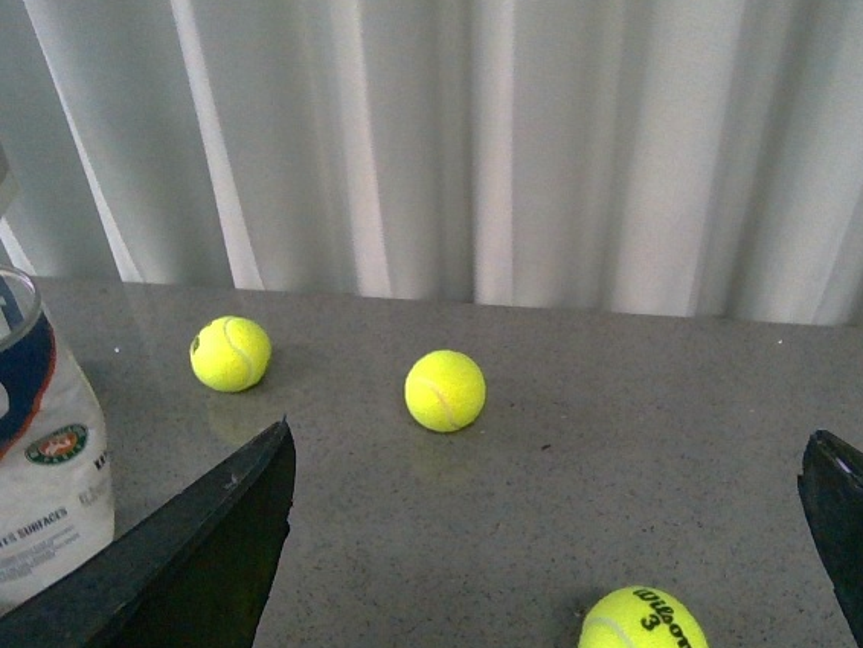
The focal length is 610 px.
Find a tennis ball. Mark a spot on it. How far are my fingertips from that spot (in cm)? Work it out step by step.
Where the fingertips would meet: pixel (536, 444), depth: about 10.0 cm
Tennis ball: pixel (638, 627), depth: about 31.1 cm
Ahead = object depth - fingertip depth = 31.1 - 10.0 = 21.1 cm
Right of the fingertips: about 6.9 cm
Down from the fingertips: about 14.2 cm
Distance = sqrt(ahead^2 + right^2 + down^2) = sqrt(21.1^2 + 6.9^2 + 14.2^2) = 26.4 cm
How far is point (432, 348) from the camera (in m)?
0.64
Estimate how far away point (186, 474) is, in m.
0.48
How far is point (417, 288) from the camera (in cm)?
74.1
